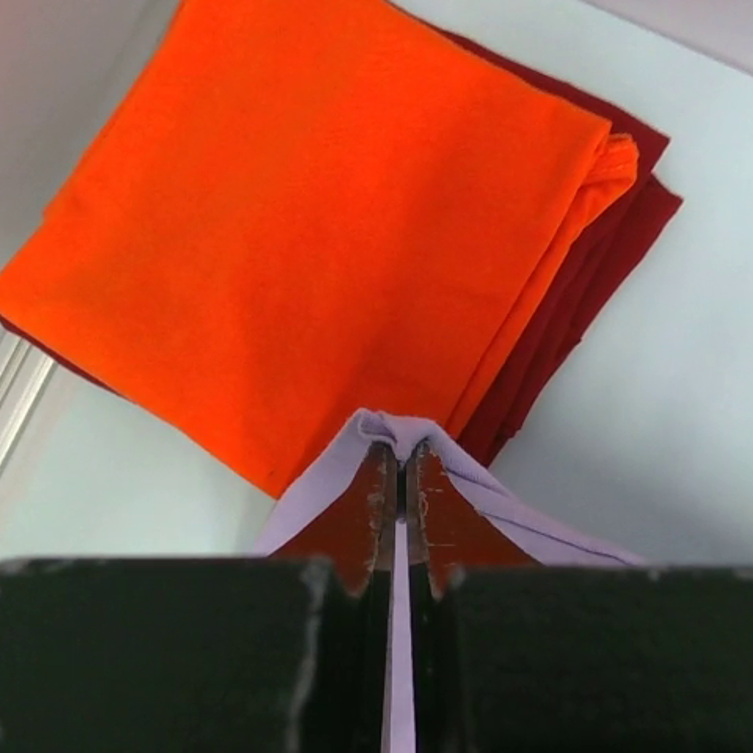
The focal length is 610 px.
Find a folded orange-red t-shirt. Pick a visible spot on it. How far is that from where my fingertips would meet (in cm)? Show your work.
Where the fingertips would meet: pixel (398, 448), depth ≈ 14.9 cm
Folded orange-red t-shirt: pixel (312, 220), depth ≈ 26.0 cm
Forward = object depth − fingertip depth = 26.0 − 14.9 = 11.1 cm
Right of the fingertips ≈ -3.8 cm
Down from the fingertips ≈ -8.4 cm
Total distance = √(forward² + right² + down²) = √(11.1² + (-3.8)² + (-8.4)²) = 14.4 cm
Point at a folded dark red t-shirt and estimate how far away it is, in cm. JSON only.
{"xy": [593, 253], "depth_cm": 26.9}
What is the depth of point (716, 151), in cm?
29.2
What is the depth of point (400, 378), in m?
0.256
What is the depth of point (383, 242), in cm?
25.8
